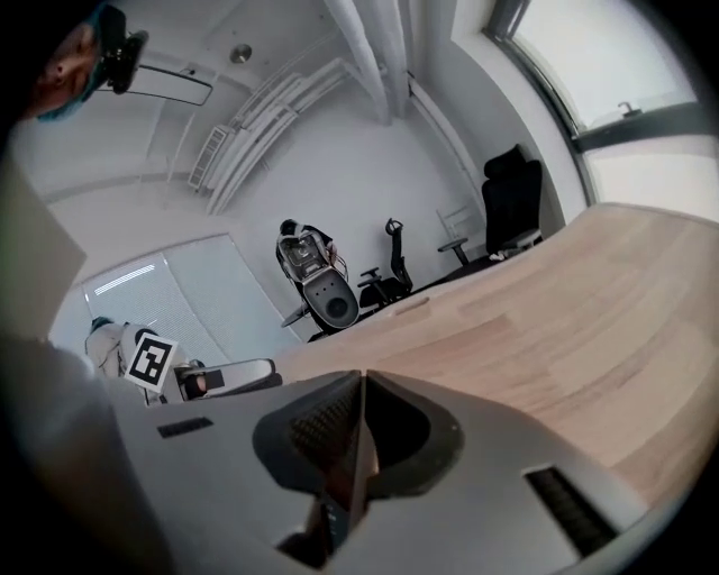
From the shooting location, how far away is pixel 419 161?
61.30 inches

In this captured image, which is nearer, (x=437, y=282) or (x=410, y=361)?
(x=410, y=361)

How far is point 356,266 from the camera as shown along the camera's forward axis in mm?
2139

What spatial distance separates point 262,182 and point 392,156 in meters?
1.847

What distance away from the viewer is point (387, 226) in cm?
171.8

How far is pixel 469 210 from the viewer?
157.7 centimetres

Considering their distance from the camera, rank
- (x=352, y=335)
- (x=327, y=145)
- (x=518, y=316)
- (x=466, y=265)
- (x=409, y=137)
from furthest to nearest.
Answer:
(x=327, y=145), (x=409, y=137), (x=466, y=265), (x=352, y=335), (x=518, y=316)

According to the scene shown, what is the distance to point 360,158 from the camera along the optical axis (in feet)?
5.571

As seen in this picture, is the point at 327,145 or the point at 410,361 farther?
the point at 327,145

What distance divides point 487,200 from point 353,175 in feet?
4.768

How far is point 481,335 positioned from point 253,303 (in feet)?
8.811

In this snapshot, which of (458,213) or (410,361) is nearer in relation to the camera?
(410,361)

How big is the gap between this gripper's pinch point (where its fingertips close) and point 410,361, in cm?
19.9

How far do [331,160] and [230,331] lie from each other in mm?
2473

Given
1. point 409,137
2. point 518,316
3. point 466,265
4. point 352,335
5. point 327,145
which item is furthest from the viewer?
point 327,145

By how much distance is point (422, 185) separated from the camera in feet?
5.414

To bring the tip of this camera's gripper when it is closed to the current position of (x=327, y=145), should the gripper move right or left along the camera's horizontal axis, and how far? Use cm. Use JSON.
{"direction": "left", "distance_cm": 41.9}

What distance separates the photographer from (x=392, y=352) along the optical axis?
32.1 centimetres

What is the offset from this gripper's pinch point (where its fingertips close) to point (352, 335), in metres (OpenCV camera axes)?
(-0.023, 0.087, 0.393)

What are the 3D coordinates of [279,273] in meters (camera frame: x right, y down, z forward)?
(-1.255, -0.229, 2.419)

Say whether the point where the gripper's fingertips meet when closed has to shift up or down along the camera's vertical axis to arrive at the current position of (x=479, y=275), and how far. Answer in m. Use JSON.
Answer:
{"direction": "up", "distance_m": 0.084}

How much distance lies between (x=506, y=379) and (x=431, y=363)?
0.358ft

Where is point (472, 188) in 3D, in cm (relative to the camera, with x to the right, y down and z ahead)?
(100.5, -91.9, 126.3)

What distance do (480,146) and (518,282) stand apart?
161.6 centimetres

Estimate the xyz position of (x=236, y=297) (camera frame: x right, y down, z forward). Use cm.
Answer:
(-173.8, 11.7, 204.3)

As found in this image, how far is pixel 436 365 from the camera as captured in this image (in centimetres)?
22.9

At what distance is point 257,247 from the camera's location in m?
2.379
